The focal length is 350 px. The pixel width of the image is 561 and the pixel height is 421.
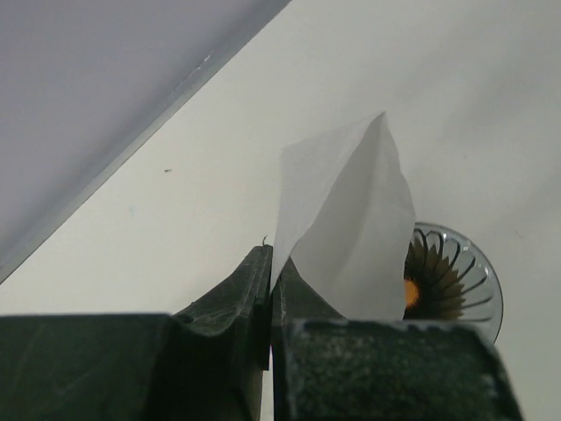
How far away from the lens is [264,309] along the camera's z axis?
85 millimetres

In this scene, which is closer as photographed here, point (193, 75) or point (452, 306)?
point (452, 306)

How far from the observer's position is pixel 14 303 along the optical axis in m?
0.565

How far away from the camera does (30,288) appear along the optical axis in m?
0.565

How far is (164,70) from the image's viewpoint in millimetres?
550

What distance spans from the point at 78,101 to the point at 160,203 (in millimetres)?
181

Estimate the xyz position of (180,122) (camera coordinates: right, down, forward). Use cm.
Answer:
(-16.2, -14.4, 57.0)

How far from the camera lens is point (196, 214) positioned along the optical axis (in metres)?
0.524

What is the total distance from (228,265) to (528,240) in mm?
384

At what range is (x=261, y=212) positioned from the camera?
501mm

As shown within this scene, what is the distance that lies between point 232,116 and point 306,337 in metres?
0.546

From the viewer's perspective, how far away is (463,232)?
43.2cm

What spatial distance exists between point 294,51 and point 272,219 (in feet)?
0.897

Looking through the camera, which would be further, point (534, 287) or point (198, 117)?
point (198, 117)

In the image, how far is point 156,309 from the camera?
504 millimetres

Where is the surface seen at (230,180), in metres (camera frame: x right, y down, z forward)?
(-0.074, -0.045, 0.524)

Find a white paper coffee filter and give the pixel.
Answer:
(351, 228)

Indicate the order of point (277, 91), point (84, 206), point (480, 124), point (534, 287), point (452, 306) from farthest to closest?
point (84, 206), point (277, 91), point (480, 124), point (534, 287), point (452, 306)
